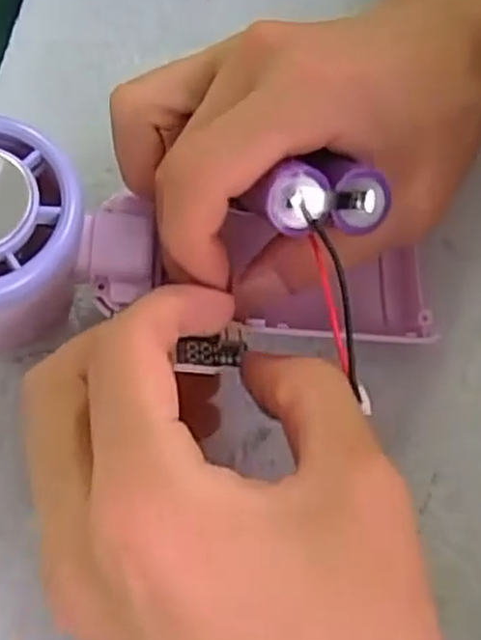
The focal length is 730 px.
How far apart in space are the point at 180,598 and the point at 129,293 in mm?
90

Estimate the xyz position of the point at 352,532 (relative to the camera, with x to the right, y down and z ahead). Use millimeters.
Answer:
(22, 40, 159)

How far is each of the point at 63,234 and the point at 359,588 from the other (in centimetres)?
10.9

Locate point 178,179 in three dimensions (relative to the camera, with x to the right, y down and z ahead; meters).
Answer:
(-0.016, -0.036, 0.180)

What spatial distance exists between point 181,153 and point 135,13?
5.06 inches

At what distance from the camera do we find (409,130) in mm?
195

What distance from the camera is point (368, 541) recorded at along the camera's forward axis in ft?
0.523

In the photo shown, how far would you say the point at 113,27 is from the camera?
273 millimetres

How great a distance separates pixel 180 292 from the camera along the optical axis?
0.188m

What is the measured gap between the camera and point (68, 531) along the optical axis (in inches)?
6.57

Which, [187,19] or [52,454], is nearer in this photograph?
[52,454]

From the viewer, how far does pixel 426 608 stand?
16.1 centimetres

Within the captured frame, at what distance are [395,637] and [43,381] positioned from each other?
3.72 inches

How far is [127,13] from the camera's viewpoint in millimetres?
275

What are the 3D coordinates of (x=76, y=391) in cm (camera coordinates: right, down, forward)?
(-4.0, 1.6, 18.7)

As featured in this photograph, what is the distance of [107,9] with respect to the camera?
10.86 inches

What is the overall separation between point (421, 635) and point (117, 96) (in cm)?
14.9

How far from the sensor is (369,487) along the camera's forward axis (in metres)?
0.168

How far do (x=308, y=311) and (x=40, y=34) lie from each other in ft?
0.512
